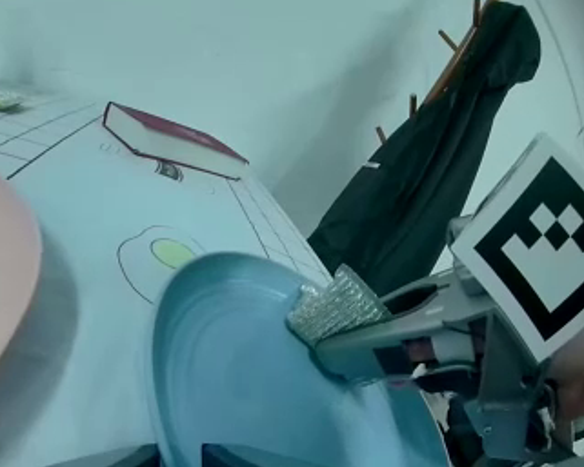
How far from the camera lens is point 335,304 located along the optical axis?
0.200 m

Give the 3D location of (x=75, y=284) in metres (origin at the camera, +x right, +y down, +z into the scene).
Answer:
(-0.124, 0.024, 0.126)

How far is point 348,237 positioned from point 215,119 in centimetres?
49.7

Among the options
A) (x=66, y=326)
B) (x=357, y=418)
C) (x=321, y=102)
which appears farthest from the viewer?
(x=321, y=102)

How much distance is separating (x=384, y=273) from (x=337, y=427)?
646mm

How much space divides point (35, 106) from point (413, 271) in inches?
38.90

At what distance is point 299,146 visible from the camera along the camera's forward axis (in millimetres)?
940

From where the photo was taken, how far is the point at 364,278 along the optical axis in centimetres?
73.7

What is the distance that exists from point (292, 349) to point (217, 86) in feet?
2.583

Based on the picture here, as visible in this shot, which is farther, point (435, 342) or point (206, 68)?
point (206, 68)

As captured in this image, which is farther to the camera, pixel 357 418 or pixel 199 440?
pixel 357 418

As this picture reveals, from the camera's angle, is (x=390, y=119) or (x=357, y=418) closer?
(x=357, y=418)

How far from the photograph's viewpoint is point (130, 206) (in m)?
0.246

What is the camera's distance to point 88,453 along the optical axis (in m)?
0.062

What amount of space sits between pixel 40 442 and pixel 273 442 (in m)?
0.117

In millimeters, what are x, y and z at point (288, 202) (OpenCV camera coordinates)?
(-11, -108, 1019)

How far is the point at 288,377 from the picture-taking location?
0.172 meters

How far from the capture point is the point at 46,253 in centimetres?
12.9

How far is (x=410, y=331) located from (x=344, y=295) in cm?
5.6

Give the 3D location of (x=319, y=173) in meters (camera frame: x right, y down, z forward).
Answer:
(0.096, -0.205, 1.012)

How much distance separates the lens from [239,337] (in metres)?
0.171

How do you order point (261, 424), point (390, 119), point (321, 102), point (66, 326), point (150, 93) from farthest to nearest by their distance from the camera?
1. point (390, 119)
2. point (321, 102)
3. point (150, 93)
4. point (261, 424)
5. point (66, 326)

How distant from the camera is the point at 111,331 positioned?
4.61 inches
